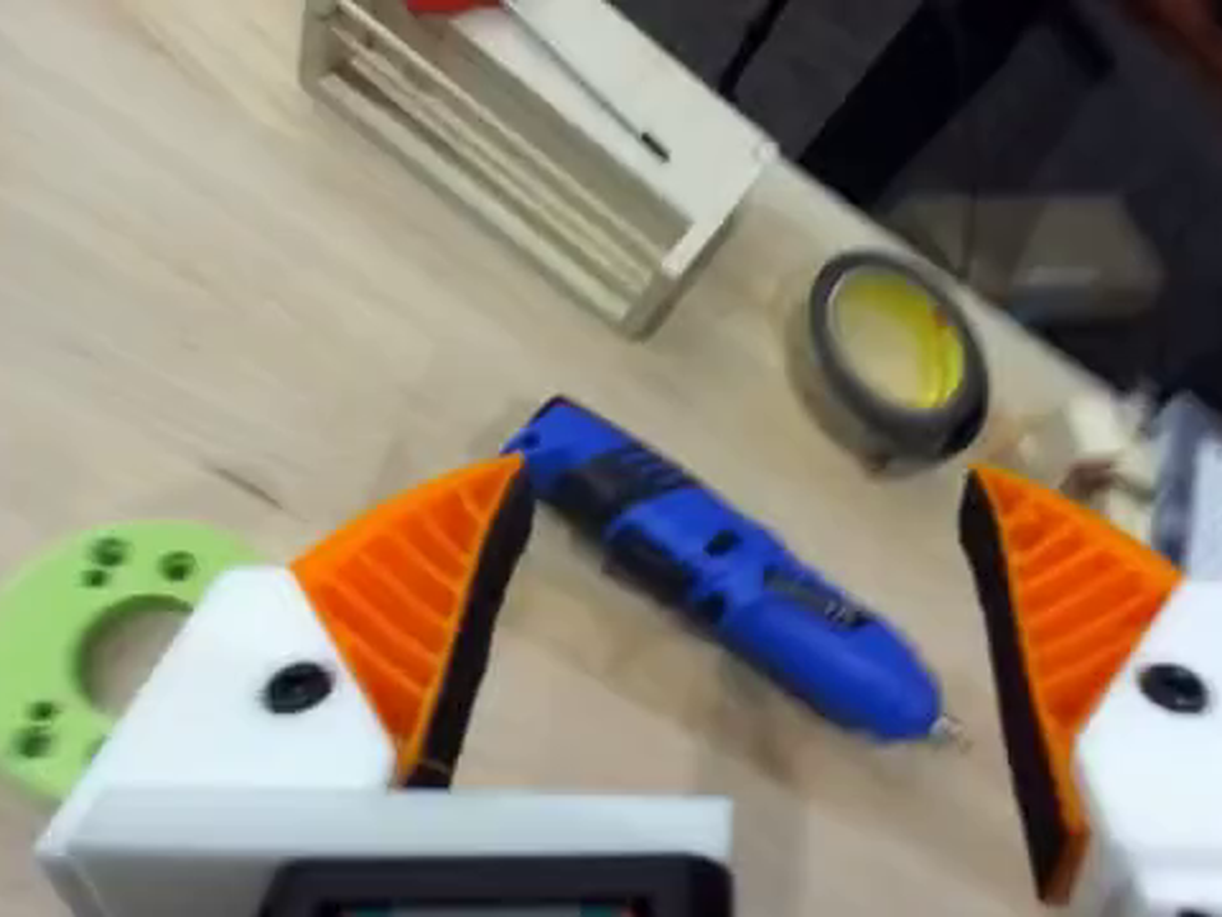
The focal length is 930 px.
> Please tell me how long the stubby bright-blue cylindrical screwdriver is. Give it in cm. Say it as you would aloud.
Twenty-one centimetres
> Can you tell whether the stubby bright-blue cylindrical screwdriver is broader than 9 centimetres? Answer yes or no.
No
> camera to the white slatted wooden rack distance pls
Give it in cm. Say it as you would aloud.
Forty centimetres
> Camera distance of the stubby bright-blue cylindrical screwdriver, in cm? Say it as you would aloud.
Thirty-five centimetres
